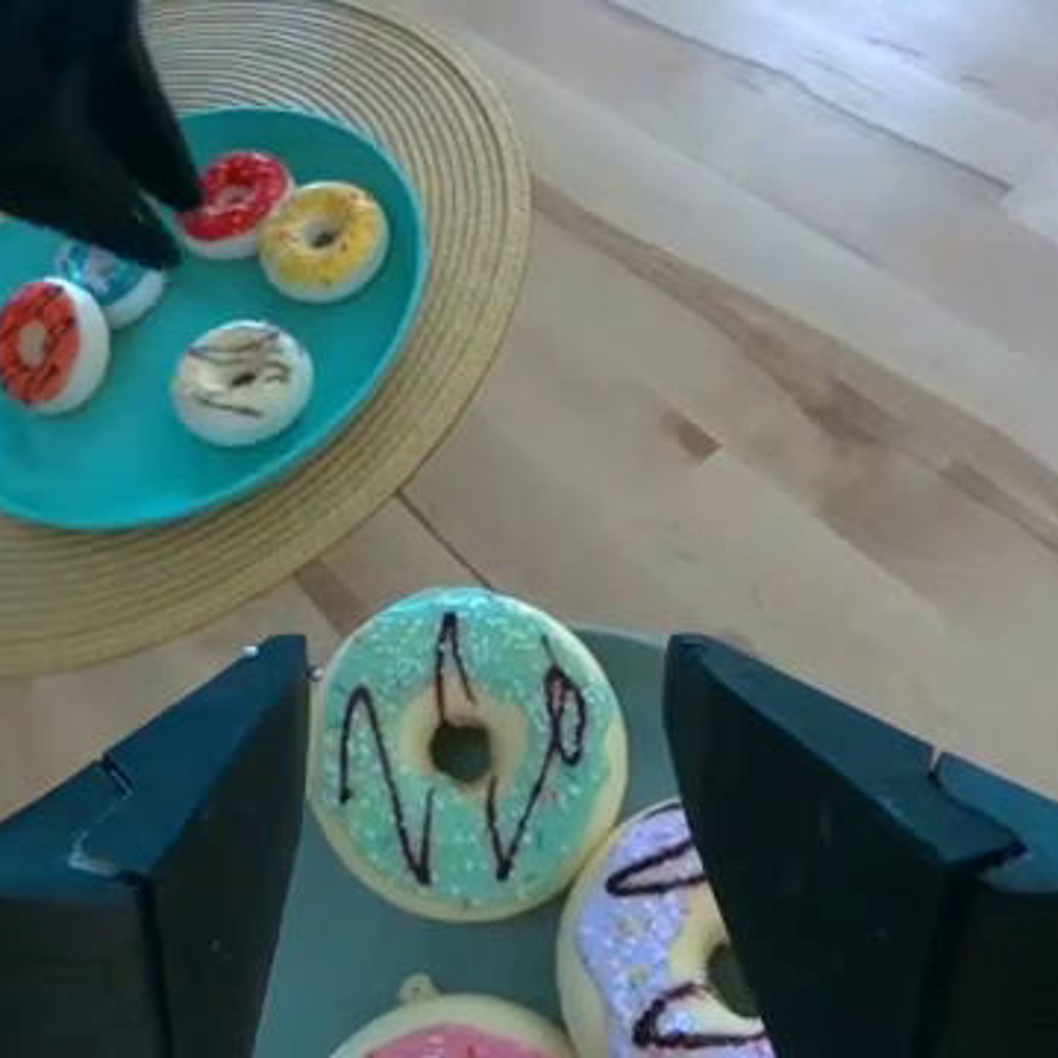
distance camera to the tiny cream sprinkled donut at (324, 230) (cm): 35.9
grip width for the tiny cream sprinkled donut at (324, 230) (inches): 1.9
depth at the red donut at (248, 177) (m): 0.380
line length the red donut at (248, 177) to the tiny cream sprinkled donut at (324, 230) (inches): 1.9
